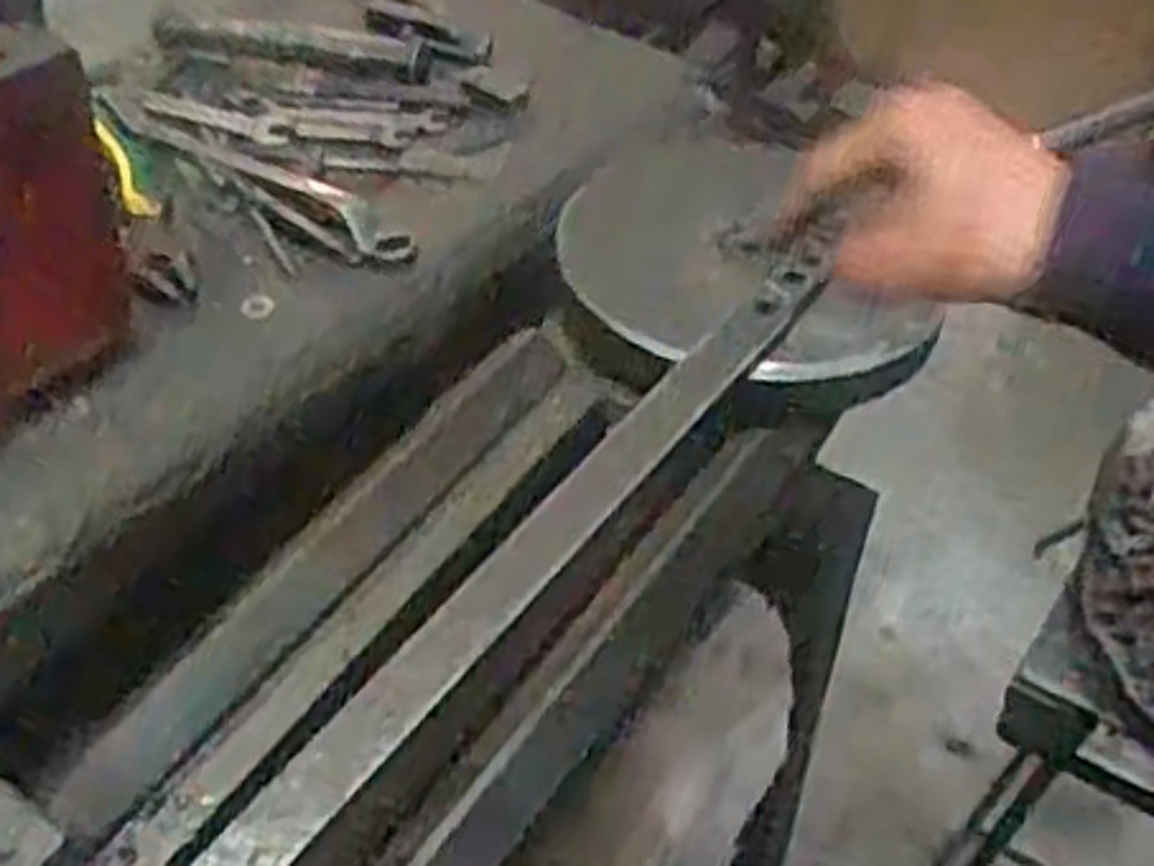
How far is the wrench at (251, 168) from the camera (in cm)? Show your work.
Opposite edges: (110, 93), (401, 263)
Real size across the view ≈ 19.4 cm
Size in pixels = √((401 - 110)² + (263 - 93)²) = 337 px
Focal length ≈ 1420 px
Depth = focal length × real size / size in pixels = 1420 × 19.4 / 337 = 81.7 cm
